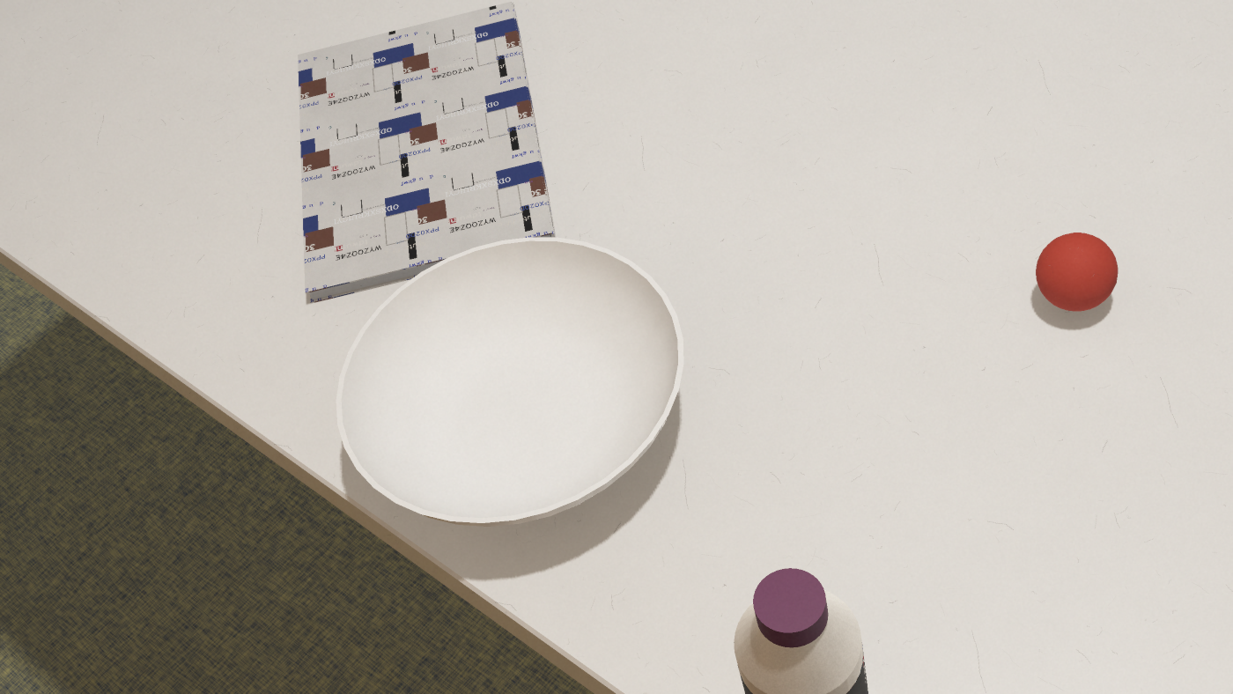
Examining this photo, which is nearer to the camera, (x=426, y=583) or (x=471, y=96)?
(x=471, y=96)

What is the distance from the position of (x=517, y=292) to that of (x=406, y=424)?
102 millimetres

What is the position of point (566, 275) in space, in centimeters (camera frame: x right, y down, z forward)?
(-2.9, -4.2, 89.2)

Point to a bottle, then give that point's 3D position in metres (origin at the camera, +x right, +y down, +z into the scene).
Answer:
(799,639), at (0.075, 0.120, 0.631)

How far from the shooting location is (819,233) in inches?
36.02

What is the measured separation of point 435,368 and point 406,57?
0.28 meters

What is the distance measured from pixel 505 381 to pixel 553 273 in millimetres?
69

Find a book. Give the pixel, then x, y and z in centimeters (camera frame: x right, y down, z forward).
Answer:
(417, 151), at (-13.1, -12.8, 100.8)

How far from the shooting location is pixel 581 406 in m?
0.86

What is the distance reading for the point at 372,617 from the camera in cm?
164.6

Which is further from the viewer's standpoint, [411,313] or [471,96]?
[471,96]

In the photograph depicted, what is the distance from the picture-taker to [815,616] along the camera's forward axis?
628 mm

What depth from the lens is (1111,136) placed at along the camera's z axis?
3.019ft

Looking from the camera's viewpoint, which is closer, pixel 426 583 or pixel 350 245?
pixel 350 245

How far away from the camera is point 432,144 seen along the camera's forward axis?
1009mm

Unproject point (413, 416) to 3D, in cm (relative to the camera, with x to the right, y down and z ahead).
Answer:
(-11.5, 3.9, 87.1)

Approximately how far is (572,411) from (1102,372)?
0.29m

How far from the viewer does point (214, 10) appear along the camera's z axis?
3.815ft

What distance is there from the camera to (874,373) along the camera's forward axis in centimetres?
84.5
